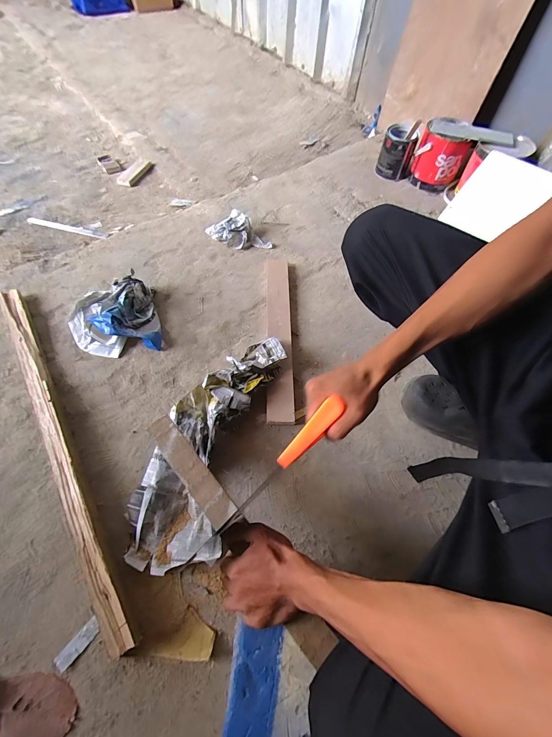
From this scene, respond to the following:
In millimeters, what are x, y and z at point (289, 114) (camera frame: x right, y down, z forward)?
(67, -1211, 1450)

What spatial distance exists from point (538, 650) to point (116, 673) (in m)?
0.53

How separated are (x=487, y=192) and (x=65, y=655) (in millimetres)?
1407

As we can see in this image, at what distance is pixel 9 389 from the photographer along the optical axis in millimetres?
632

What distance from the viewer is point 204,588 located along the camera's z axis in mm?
478

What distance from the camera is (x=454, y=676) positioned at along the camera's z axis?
195 mm

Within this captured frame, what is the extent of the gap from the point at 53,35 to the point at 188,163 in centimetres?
119.8

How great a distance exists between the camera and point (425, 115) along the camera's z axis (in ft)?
3.68

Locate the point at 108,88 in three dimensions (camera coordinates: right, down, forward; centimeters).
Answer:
(-73.0, -122.2, 132.7)

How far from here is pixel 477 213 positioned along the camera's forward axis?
3.045 ft

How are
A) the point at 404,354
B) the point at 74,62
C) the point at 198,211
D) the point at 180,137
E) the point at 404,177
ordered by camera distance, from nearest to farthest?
1. the point at 404,354
2. the point at 198,211
3. the point at 404,177
4. the point at 180,137
5. the point at 74,62

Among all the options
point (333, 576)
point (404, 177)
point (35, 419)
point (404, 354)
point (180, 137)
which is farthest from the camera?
point (180, 137)

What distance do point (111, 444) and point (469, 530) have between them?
58.7 centimetres

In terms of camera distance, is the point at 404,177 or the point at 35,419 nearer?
the point at 35,419

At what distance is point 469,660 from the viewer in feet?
0.64

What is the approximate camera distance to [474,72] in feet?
3.19

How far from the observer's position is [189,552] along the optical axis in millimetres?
488

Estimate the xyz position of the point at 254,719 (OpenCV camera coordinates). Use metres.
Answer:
(-0.026, 0.415, 0.359)

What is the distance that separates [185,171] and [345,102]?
0.97m

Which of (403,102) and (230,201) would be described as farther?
(403,102)

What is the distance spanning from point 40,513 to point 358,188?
123.5 centimetres

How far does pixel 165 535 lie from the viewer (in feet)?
1.67

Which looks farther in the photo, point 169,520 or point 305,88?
point 305,88
